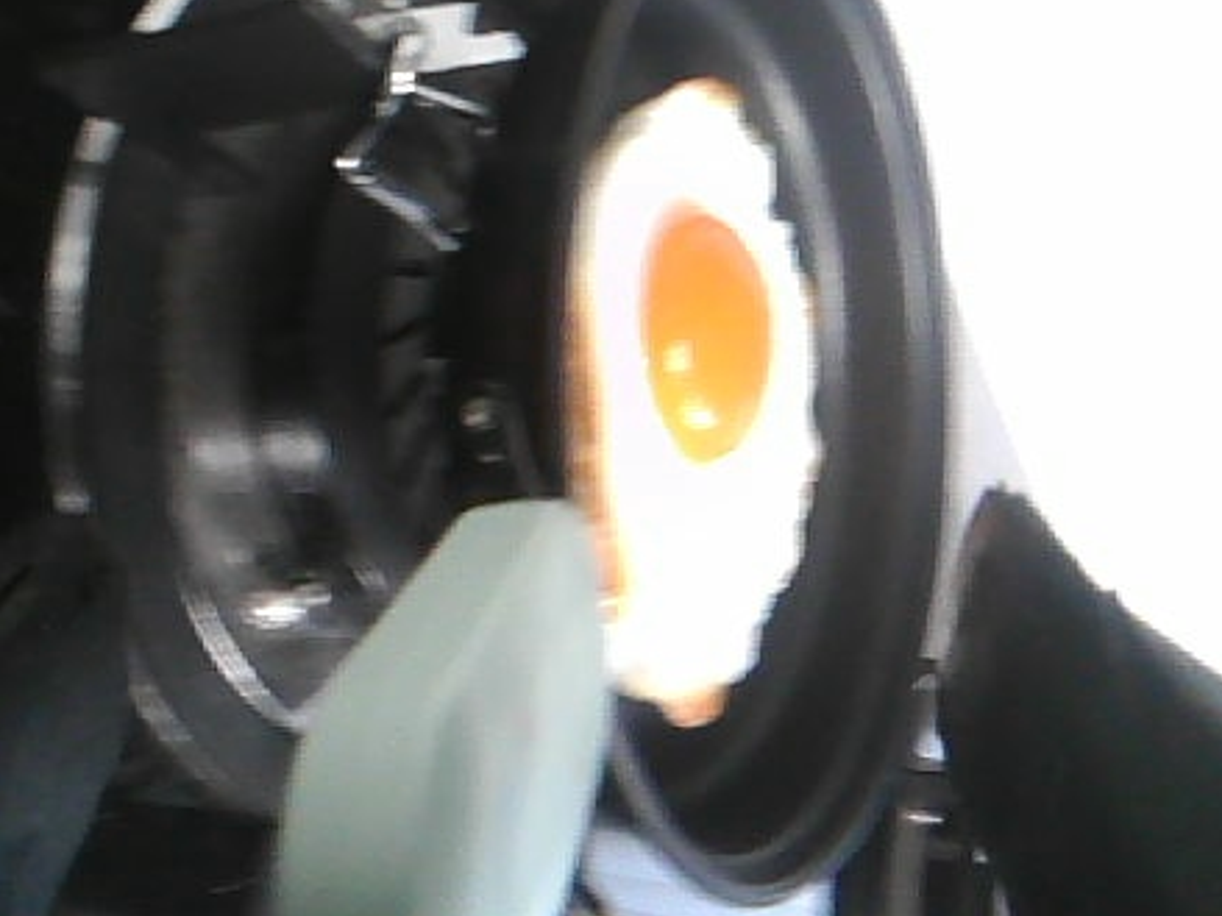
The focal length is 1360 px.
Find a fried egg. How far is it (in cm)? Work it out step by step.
Location: (694, 446)
Edge pixels: (673, 91), (709, 720)
Span in the image = sqrt((709 - 673)^2 + (720 - 91)^2) = 630 px
True span: about 11.3 cm
Distance = focal length * true span / span in the image = 1360 * 11.3 / 630 = 24.4 cm
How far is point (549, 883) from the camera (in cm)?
10.4
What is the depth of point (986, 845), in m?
0.095
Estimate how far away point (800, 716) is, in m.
0.267
